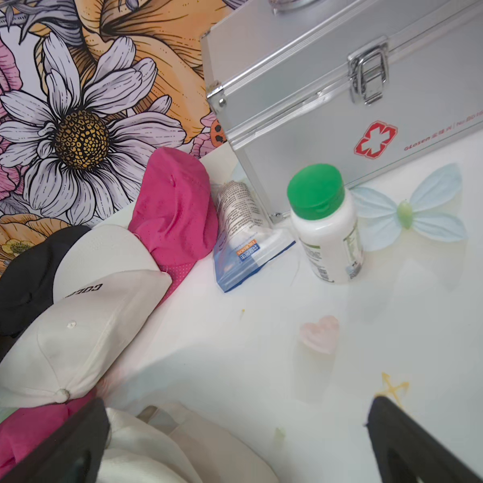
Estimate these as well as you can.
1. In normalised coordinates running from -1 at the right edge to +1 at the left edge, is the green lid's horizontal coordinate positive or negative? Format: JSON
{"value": "negative"}
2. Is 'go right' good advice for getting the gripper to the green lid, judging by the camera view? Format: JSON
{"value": "yes"}
